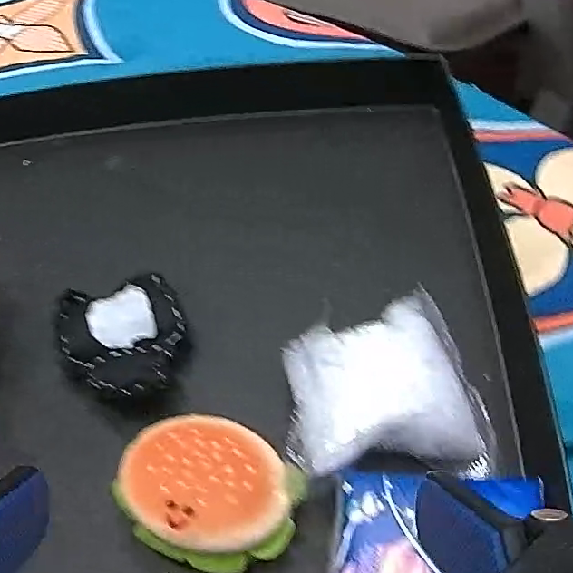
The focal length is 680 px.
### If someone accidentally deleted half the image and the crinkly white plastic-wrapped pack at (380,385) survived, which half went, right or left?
Left.

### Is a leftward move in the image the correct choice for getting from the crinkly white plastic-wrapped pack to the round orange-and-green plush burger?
Yes.

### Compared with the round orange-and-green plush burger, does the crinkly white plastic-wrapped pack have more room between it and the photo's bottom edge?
Yes.

